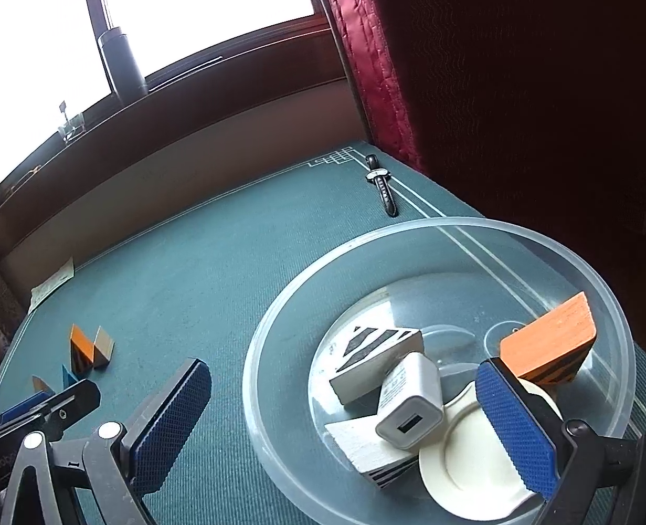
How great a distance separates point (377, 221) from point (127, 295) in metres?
0.331

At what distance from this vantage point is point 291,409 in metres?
0.178

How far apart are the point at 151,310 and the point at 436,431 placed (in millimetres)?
320

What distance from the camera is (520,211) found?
0.464 meters

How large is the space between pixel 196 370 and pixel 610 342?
20.1cm

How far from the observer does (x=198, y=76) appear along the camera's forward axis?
0.509 metres

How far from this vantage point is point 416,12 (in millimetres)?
302

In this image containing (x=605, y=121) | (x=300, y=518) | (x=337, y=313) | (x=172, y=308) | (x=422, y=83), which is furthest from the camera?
(x=605, y=121)

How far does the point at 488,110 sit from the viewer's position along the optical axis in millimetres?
376

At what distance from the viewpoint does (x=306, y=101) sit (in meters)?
0.573

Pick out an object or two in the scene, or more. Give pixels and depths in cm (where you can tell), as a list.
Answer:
- cream disc (475, 474): 10.6 cm
- white USB charger (408, 401): 12.4 cm
- wristwatch (382, 190): 35.8 cm
- orange striped block (547, 344): 12.6 cm
- clear plastic bowl (448, 227)

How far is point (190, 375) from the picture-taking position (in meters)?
0.097

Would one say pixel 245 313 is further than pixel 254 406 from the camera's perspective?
Yes

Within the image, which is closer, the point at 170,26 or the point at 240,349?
the point at 240,349

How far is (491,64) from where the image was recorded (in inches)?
13.47

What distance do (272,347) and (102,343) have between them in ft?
0.716

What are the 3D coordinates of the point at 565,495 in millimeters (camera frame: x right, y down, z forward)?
(47, 46, 37)

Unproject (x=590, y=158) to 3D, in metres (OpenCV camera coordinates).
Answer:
(0.517, -0.208, 0.447)
